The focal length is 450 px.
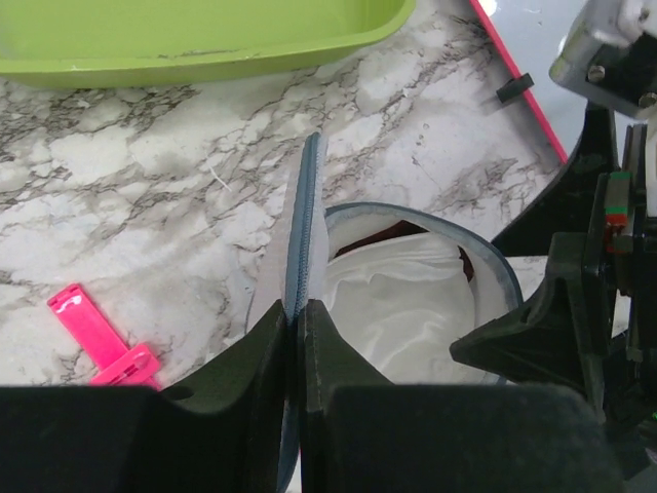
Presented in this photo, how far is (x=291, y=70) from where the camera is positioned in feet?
1.288

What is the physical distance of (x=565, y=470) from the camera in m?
0.030

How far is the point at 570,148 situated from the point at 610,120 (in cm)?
21.6

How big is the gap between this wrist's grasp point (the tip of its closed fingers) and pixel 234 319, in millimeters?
229

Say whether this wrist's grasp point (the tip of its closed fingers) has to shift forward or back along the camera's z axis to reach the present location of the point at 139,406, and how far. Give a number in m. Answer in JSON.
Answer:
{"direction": "back", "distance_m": 0.117}

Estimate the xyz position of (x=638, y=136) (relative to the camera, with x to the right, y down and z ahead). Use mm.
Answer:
(124, -44, 180)

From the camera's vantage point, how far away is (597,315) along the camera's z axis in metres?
0.168

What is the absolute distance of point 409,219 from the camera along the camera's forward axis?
0.259 meters

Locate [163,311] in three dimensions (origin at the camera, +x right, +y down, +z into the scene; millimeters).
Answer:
(-132, 52, 351)

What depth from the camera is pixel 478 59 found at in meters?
0.443

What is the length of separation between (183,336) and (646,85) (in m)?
0.327

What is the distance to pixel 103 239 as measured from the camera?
1.128ft

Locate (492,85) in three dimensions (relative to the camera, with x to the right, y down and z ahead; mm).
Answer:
(162, -159, 444)

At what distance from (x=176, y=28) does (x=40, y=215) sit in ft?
0.614

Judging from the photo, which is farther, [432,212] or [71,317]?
[432,212]

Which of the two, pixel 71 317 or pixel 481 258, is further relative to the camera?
pixel 71 317

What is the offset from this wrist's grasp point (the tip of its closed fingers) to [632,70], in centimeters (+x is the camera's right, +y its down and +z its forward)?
(11.7, -8.2, 0.9)

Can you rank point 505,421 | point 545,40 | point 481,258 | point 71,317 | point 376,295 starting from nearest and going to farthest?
point 505,421, point 481,258, point 376,295, point 71,317, point 545,40

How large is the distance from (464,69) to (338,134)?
14.9 centimetres

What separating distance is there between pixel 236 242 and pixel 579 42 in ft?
0.909

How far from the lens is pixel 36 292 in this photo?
0.329 m

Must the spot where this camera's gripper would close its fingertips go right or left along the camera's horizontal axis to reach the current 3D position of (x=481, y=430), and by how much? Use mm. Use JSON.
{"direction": "right", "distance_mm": 22}

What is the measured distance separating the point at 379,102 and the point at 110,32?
23.4cm

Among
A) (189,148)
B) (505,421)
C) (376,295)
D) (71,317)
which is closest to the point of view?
(505,421)

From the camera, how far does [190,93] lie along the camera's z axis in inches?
14.55

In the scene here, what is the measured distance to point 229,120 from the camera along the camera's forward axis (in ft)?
1.234

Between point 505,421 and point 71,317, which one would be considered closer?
point 505,421
